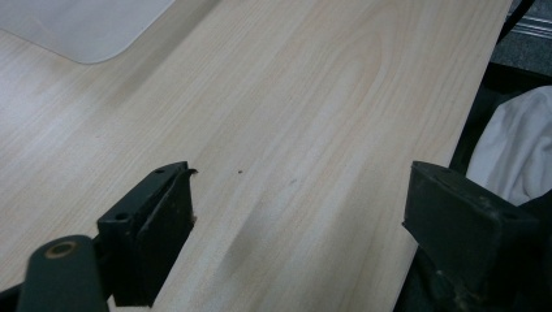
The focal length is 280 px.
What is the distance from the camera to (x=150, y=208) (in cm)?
7.0

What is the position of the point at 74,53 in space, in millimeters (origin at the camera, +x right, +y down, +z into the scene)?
(-147, -75, 204)

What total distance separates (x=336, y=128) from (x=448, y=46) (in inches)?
3.28

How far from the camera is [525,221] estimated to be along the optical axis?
57 mm

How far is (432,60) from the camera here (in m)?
0.156

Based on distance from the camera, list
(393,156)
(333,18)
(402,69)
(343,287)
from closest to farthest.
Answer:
(343,287), (393,156), (402,69), (333,18)

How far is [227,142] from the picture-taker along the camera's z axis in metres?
0.151

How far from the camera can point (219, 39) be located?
18.9 centimetres

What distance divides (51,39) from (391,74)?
0.248 m

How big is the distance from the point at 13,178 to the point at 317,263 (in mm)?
175

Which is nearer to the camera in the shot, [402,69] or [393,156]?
[393,156]

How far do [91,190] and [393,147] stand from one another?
6.18 inches

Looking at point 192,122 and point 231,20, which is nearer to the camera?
point 192,122

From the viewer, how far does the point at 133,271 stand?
6.4 centimetres

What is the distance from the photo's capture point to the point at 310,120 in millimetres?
150

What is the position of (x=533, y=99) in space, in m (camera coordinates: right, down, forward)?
(0.190, -0.042, 0.207)

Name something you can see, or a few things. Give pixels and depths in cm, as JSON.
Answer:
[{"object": "white sleeve", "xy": [513, 150], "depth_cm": 19.7}]

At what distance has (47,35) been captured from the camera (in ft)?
0.717
